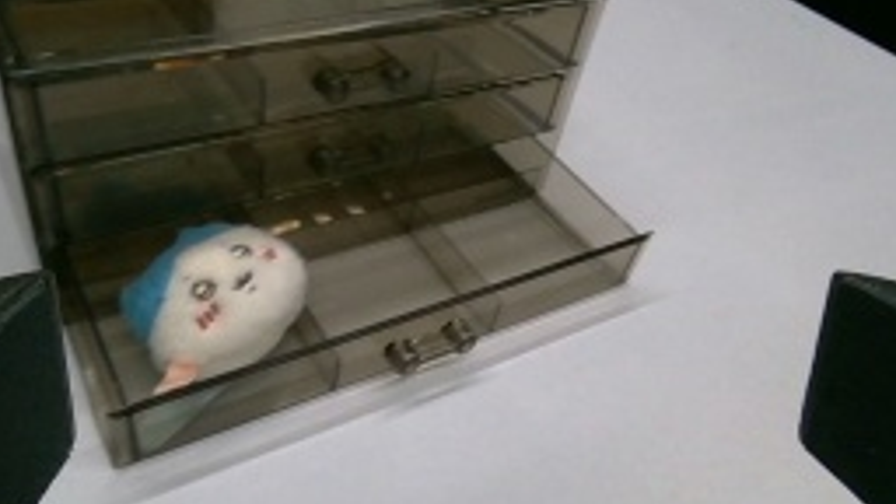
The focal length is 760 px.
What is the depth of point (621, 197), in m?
0.391
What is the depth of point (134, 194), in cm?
25.9
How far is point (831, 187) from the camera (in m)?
0.429
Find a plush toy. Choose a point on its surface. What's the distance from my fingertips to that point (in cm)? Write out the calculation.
Where the fingertips would meet: at (453, 304), depth ≈ 11.2 cm
Plush toy: at (215, 299), depth ≈ 25.0 cm
Ahead = object depth − fingertip depth = 25.0 − 11.2 = 13.8 cm
Right of the fingertips ≈ -6.6 cm
Down from the fingertips ≈ 0.1 cm
Distance = √(ahead² + right² + down²) = √(13.8² + (-6.6)² + 0.1²) = 15.3 cm
